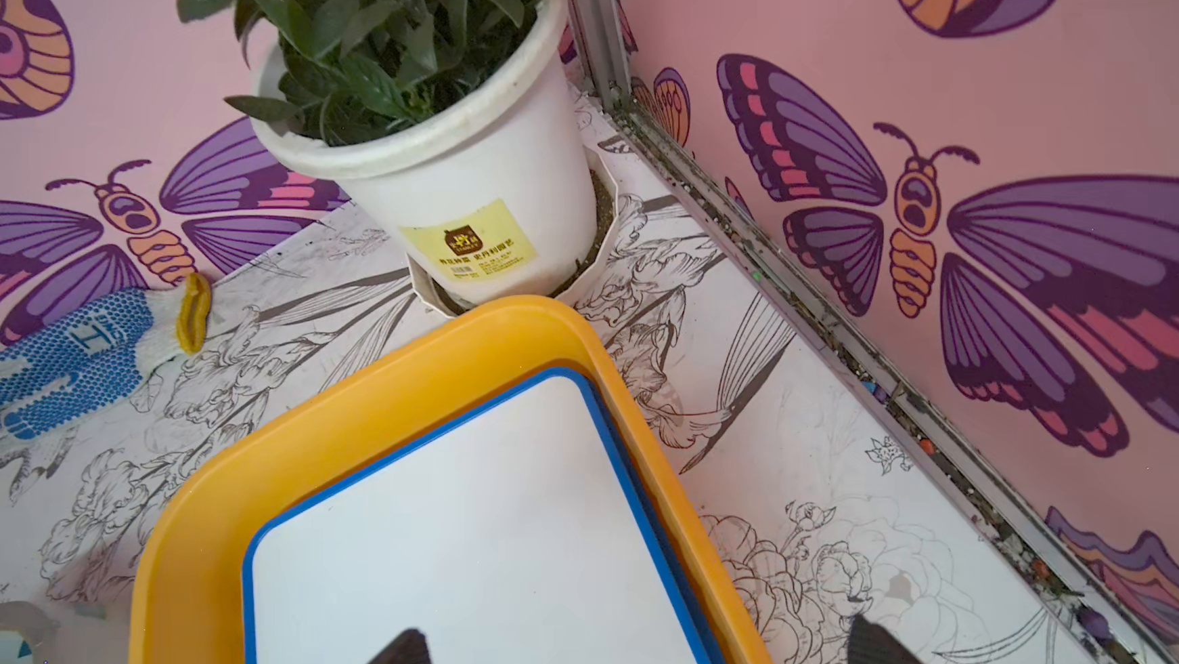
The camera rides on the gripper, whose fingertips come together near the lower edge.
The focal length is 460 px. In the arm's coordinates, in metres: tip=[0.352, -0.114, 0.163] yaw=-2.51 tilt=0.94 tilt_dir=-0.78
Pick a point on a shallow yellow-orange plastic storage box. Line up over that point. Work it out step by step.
Shallow yellow-orange plastic storage box: pixel (521, 337)
Where the gripper would land: (697, 647)
Error right in the picture ≈ -0.087 m
Error up in the picture ≈ 0.142 m
Picture right, in the arm's axes = (cos(yaw), sin(yaw)) = (cos(-2.51), sin(-2.51)) = (-0.807, -0.590)
Picture up, in the arm's axes = (-sin(yaw), cos(yaw)) = (0.590, -0.807)
Move = error right × picture right + error up × picture up = -0.087 × (-0.807, -0.590) + 0.142 × (0.590, -0.807) = (0.154, -0.063) m
Target = tip + move = (0.352, -0.114) + (0.154, -0.063) = (0.506, -0.177) m
Distance to move = √(0.154² + (-0.063)²) = 0.166 m
Already lined up (within 0.02 m)? 0.166 ≥ 0.02, so no
